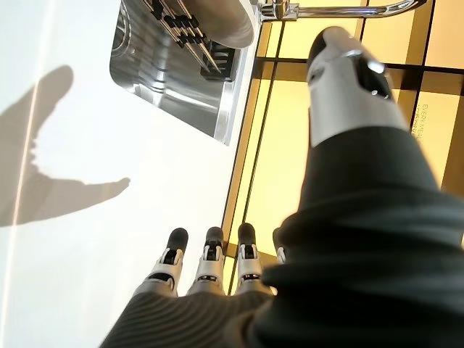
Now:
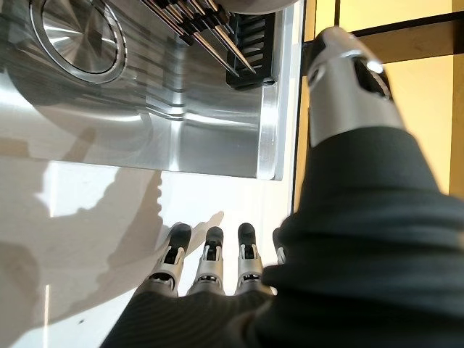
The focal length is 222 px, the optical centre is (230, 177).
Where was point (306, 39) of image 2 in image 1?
[258, 55]
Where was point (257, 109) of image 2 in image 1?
[219, 96]
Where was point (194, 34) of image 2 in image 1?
[186, 43]
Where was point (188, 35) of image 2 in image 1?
[182, 43]
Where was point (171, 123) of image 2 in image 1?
[154, 94]
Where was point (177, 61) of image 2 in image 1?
[163, 46]
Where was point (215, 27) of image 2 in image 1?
[199, 43]
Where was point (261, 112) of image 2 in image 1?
[221, 98]
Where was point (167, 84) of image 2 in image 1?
[155, 63]
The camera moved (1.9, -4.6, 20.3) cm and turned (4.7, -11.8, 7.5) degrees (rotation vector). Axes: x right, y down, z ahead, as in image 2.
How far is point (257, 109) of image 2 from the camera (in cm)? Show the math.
Same point in image 1: (219, 96)
Lens distortion: small
Without the rotation = (219, 96) rotated by (-4.7, 11.8, -7.5) degrees = (255, 115)
Disparity in y = 115 - 109 = 6 px, too small to triangulate
Depth by eye ≈ 37.3 cm
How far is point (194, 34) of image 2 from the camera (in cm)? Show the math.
Same point in image 1: (186, 43)
Lens distortion: small
Without the rotation = (186, 43) rotated by (-4.7, 11.8, -7.5) degrees = (218, 73)
Disparity in y = 73 - 34 = 39 px
Pixels from centre = 73 - 177 = -104 px
Depth = (focal length × move down - pixels from centre × move ahead) / disparity = (222 × (-4.6) - (-104) × 20.3) / 39 = (-1021.2 - (-2111.2)) / 39 = 1090 / 39 = 27.9 cm
